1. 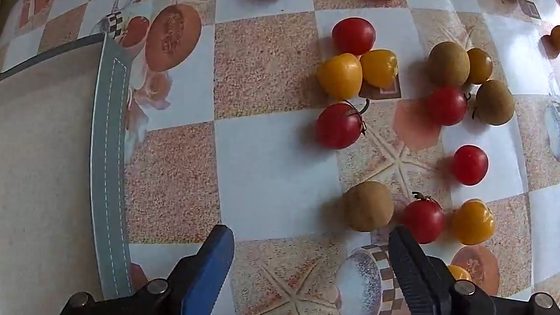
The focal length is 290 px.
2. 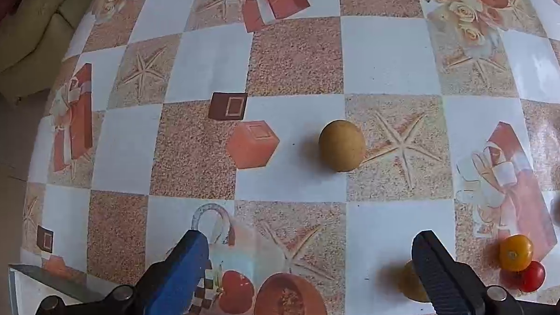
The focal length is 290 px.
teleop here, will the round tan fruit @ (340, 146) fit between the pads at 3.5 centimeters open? Yes.
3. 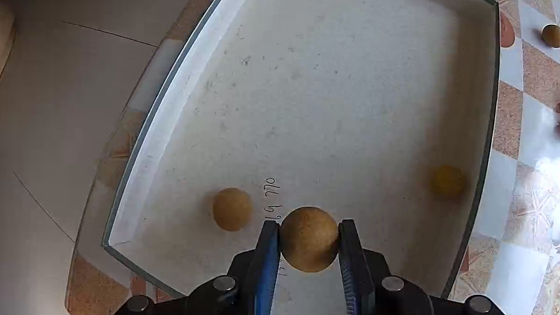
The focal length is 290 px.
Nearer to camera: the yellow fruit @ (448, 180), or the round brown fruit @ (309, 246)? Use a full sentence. Of the round brown fruit @ (309, 246) and the yellow fruit @ (448, 180), the one nearer the lens is the round brown fruit.
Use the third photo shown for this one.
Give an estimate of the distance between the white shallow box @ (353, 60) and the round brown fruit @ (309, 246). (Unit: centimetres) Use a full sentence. In the real scene, the white shallow box @ (353, 60) and the round brown fruit @ (309, 246) are separated by 14.9 centimeters, point to point.
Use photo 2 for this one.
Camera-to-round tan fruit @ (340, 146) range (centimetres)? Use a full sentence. The camera's distance to the round tan fruit @ (340, 146) comes out to 14.4 centimeters.
